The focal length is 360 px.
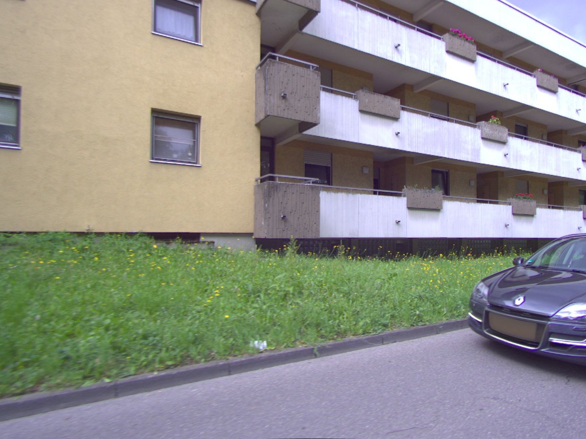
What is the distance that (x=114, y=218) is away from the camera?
7.67 m

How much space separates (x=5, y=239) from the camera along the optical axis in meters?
6.44

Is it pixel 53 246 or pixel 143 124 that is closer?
pixel 53 246

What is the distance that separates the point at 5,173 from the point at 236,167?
434 cm

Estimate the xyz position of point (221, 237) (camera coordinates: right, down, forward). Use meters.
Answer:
(-1.70, 0.43, 8.80)

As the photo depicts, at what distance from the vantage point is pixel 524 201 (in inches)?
569

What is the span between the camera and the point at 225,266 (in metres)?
6.44

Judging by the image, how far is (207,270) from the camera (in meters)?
6.28

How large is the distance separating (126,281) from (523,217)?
1527cm

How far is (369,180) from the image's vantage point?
12.7 m

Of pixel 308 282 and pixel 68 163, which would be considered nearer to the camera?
pixel 308 282

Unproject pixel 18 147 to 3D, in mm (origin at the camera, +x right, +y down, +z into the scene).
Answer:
(-5044, -1274, 6981)

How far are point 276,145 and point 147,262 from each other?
598cm

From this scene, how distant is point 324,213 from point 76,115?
6104 mm

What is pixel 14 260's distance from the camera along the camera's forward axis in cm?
570

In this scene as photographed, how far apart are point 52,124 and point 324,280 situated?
5939 mm

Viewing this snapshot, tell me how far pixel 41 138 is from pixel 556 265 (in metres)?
8.82

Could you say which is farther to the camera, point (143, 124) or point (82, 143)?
point (143, 124)

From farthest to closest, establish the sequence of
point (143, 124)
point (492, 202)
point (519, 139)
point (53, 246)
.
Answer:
point (492, 202) → point (519, 139) → point (143, 124) → point (53, 246)

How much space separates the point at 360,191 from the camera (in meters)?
12.5

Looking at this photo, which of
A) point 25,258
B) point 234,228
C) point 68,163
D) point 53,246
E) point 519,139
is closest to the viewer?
point 25,258

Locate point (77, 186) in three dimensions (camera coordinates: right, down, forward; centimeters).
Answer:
(-425, -63, 742)

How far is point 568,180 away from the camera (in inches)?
738
